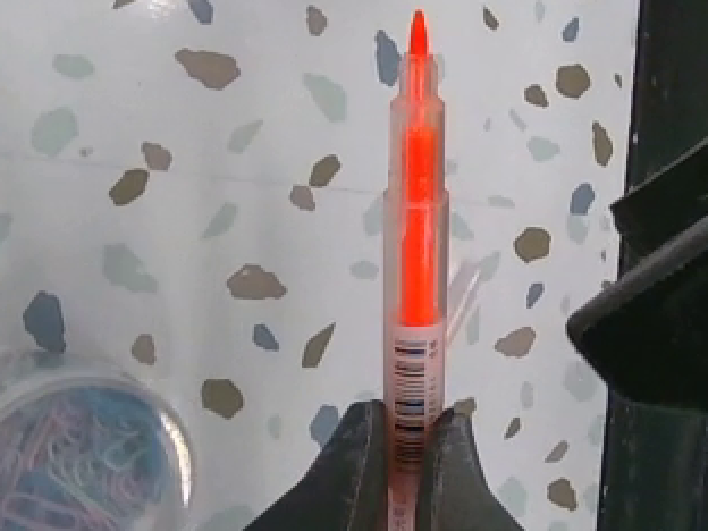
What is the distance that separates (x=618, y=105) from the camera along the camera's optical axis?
1.231ft

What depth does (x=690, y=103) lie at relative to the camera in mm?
391

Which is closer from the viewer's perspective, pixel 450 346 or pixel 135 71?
pixel 135 71

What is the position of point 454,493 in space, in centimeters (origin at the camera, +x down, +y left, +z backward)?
(2.6, -1.2, -10.1)

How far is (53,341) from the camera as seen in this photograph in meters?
0.275

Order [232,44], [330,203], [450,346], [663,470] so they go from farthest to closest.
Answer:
[663,470], [450,346], [330,203], [232,44]

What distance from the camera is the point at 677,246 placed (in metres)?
0.094

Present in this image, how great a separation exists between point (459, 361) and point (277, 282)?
3.26 inches

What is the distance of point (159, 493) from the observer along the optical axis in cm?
24.6

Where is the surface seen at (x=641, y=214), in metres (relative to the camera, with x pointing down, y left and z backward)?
(-0.008, -0.046, -0.137)

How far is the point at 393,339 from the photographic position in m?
0.135

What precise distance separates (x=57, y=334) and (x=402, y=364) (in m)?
0.169

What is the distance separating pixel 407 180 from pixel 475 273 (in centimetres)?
22.3

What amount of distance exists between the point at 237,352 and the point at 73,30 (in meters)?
0.112

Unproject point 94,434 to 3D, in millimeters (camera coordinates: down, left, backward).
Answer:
(45, 68, -241)

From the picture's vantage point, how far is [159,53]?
0.284 meters

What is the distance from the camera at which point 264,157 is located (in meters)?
0.302

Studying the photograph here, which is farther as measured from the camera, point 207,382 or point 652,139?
point 652,139

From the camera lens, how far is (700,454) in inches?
16.07

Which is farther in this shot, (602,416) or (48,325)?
(602,416)

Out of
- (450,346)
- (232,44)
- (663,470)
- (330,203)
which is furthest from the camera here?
(663,470)

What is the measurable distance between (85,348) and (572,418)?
20.5cm
